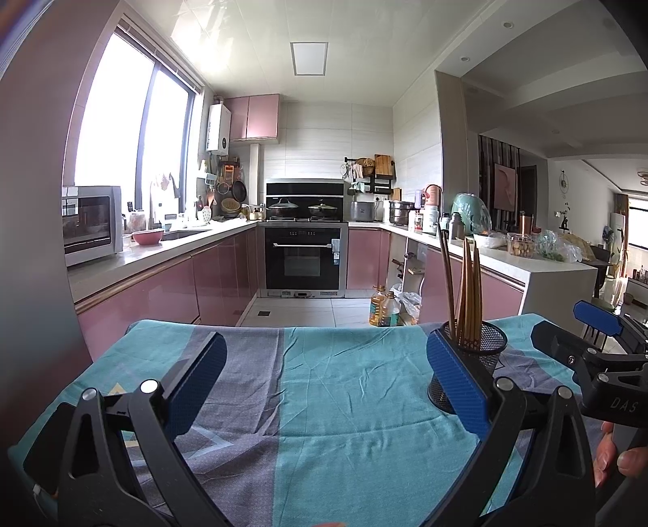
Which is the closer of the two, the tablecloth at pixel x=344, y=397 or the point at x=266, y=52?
The nearer one is the tablecloth at pixel x=344, y=397.
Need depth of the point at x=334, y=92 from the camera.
About 2.23 m.
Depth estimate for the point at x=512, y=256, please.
The camera is 0.78 m from the point at x=512, y=256.
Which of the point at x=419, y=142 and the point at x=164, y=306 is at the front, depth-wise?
The point at x=164, y=306, I think.
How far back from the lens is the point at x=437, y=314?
Approximately 1.24 m.
